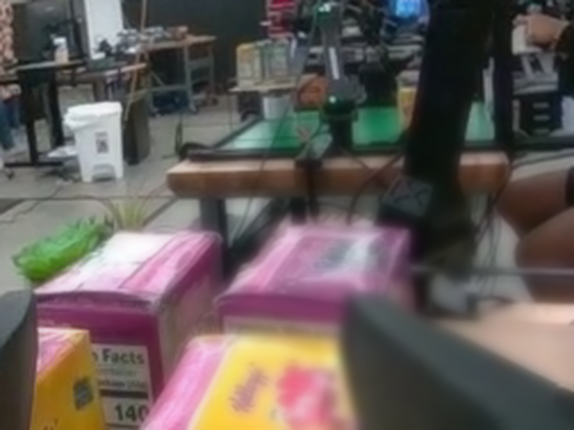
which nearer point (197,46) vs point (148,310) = point (148,310)
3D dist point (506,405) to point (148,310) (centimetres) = 16.5
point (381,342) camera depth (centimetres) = 9.7
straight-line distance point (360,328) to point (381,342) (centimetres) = 0.7
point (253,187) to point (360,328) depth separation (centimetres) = 169.8
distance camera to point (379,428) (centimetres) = 9.8
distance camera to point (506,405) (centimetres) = 7.7
